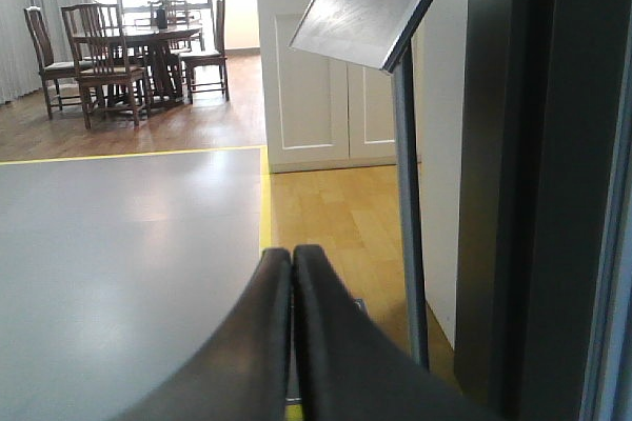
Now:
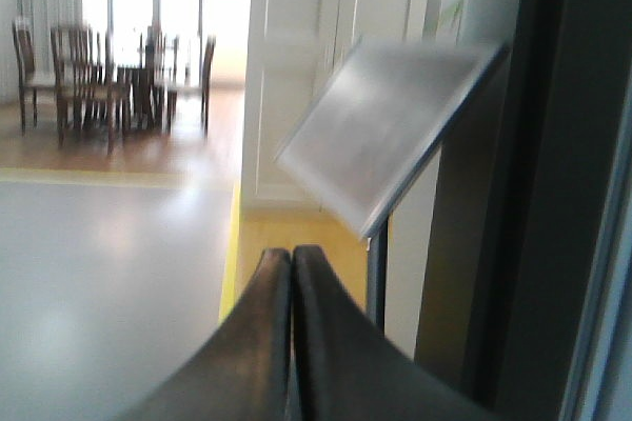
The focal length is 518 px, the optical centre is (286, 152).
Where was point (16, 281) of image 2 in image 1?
[60, 247]
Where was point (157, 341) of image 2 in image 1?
[202, 285]
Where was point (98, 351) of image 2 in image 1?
[146, 299]
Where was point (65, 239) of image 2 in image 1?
[102, 206]
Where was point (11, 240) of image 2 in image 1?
[50, 212]
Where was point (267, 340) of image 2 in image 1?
on the gripper
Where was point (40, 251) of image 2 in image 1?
[80, 218]
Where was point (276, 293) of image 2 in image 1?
on the gripper
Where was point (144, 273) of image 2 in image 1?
[182, 227]
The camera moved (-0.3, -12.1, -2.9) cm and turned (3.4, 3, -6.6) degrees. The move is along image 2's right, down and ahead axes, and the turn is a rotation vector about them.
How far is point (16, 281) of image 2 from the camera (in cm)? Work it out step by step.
In image 1: (60, 247)
Lens distortion: small
Corrected for the turn = (60, 247) rotated by (-3.4, -3, 6.6) degrees = (12, 253)
Parallax in y = 253 - 281 = -28 px
Pixels from centre = 253 - 152 = 101 px
Depth = (focal length * move down - pixels from centre * move ahead) / parallax = (518 * (-12.1) - 101 * (-2.9)) / (-28) = (-6267.8 - (-292.9)) / (-28) = -5974.9 / (-28) = 213.4 cm
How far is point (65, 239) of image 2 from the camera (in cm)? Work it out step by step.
In image 1: (102, 206)
Lens distortion: small
Corrected for the turn = (102, 206) rotated by (-3.4, -3, 6.6) degrees = (63, 215)
Parallax in y = 215 - 239 = -24 px
Pixels from centre = 215 - 152 = 63 px
Depth = (focal length * move down - pixels from centre * move ahead) / parallax = (518 * (-12.1) - 63 * (-2.9)) / (-24) = (-6267.8 - (-182.7)) / (-24) = -6085.1 / (-24) = 253.5 cm
